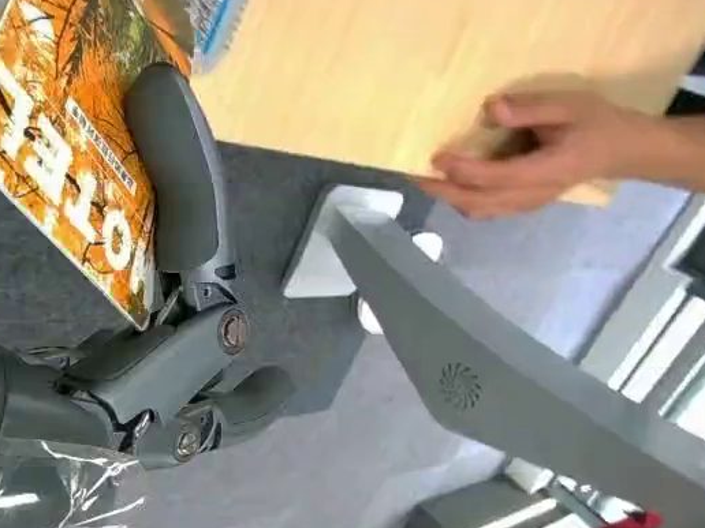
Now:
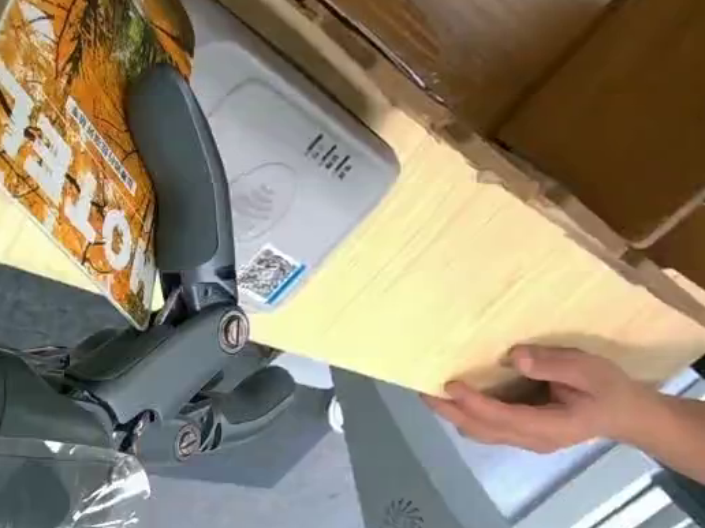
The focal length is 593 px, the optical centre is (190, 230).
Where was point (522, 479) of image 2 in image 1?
[565, 328]
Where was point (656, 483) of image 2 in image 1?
[692, 294]
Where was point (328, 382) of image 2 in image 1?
[349, 285]
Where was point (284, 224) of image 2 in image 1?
out of view
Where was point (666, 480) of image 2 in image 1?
[699, 289]
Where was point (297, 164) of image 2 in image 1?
out of view
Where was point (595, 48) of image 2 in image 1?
out of view
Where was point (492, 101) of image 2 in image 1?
out of view
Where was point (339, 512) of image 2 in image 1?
[401, 412]
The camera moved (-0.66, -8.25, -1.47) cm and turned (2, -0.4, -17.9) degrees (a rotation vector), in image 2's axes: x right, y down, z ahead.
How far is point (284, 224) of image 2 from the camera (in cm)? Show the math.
In image 1: out of view, so can't triangulate
Estimated depth: about 21.8 cm
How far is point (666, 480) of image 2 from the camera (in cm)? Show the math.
In image 1: (699, 289)
Lens distortion: too large to triangulate
Estimated depth: about 273.0 cm
